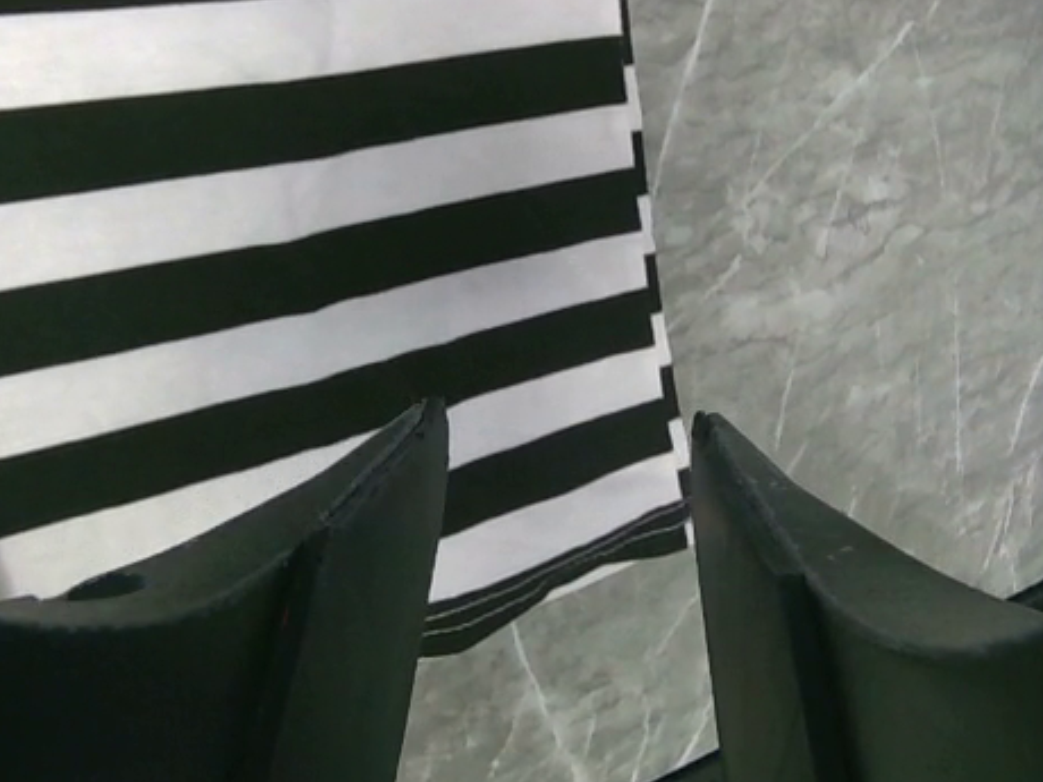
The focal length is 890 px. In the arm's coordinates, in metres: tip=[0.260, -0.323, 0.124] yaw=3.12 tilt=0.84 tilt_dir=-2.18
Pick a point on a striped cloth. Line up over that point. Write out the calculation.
Striped cloth: at (259, 114)
Where the gripper would land: (372, 316)
Offset right in the picture: about -0.026 m
Offset up in the picture: about 0.052 m
Picture right, in the arm's axes = (cos(yaw), sin(yaw)) = (cos(3.12), sin(3.12)) = (-1.000, 0.022)
Picture up, in the arm's axes = (-sin(yaw), cos(yaw)) = (-0.022, -1.000)
Move = offset right * picture right + offset up * picture up = -0.026 * (-1.000, 0.022) + 0.052 * (-0.022, -1.000) = (0.025, -0.053) m
New position = tip + move = (0.260, -0.323) + (0.025, -0.053) = (0.285, -0.376) m
Distance to move = sqrt(0.025^2 + (-0.053)^2) = 0.059 m
Lined up before the move (within 0.02 m)? 0.059 >= 0.02, so no
